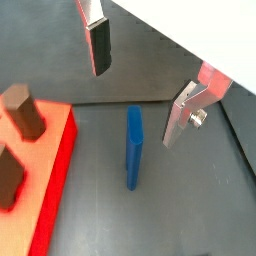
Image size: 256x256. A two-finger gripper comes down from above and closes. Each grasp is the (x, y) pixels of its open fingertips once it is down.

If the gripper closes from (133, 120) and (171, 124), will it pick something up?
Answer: No

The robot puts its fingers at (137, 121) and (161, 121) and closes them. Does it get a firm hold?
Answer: No

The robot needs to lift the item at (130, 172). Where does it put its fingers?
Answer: [[118, 144], [148, 144]]

